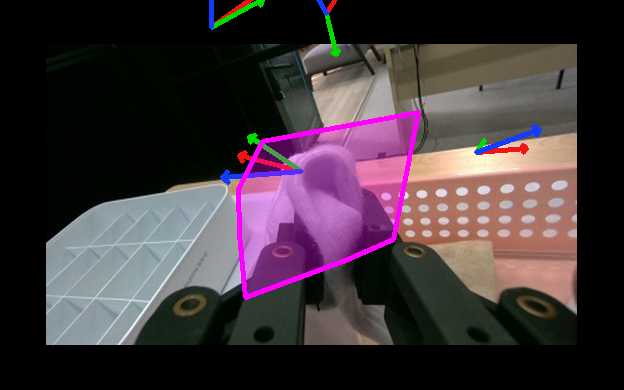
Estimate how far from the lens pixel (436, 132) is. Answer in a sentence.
Relative to the camera, pixel (436, 132) sits at a depth of 65.7 inches.
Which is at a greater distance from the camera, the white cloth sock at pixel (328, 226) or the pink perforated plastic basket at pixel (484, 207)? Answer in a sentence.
Checking the white cloth sock at pixel (328, 226) against the pink perforated plastic basket at pixel (484, 207), the farther from the camera turns out to be the pink perforated plastic basket.
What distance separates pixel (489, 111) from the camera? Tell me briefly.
In camera coordinates, pixel (489, 111) has a depth of 64.8 inches.
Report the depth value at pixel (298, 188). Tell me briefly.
Pixel (298, 188) has a depth from the camera of 3.3 inches.
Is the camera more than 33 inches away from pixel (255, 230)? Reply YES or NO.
NO
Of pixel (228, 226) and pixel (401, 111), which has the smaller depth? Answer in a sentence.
Of the two, pixel (228, 226) and pixel (401, 111), the one nearest the camera is pixel (228, 226).
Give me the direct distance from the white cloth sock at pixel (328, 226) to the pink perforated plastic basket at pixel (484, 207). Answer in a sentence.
A string stretched from the white cloth sock at pixel (328, 226) to the pink perforated plastic basket at pixel (484, 207) would measure 7.6 inches.
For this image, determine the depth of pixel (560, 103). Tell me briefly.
Along the camera's viewing axis, pixel (560, 103) is 57.9 inches out.
